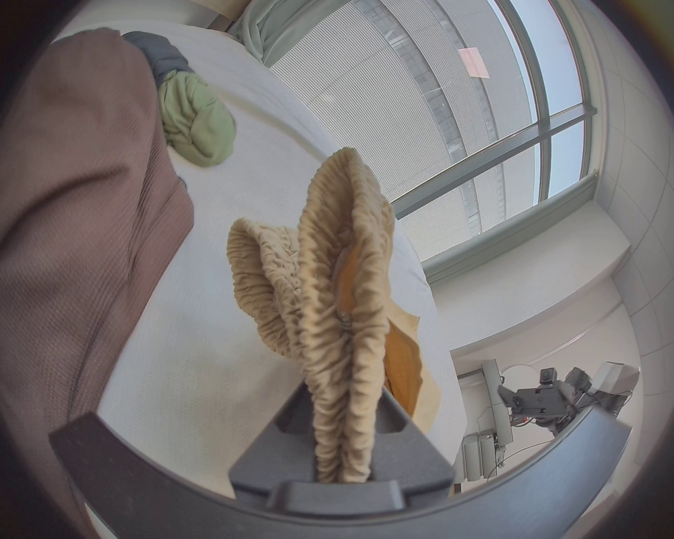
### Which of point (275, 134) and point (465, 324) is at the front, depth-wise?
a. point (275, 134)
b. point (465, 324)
a. point (275, 134)

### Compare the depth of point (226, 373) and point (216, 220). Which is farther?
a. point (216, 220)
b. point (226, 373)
a. point (216, 220)

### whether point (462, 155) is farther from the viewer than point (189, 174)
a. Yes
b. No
a. Yes

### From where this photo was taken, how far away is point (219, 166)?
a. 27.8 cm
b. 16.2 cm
b. 16.2 cm

